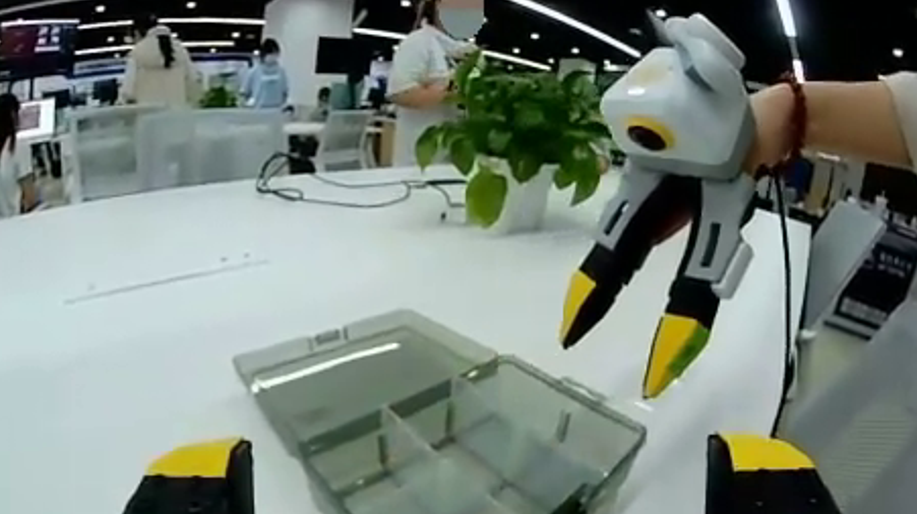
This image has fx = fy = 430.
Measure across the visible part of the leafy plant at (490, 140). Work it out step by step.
Real size ≈ 29.5 cm
Opposite edges: (429, 129), (599, 161)
Apparent size = √((599 - 429)² + (161 - 129)²) = 173 px
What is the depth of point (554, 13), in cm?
500.8
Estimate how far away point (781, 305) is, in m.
0.544
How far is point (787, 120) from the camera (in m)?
0.211
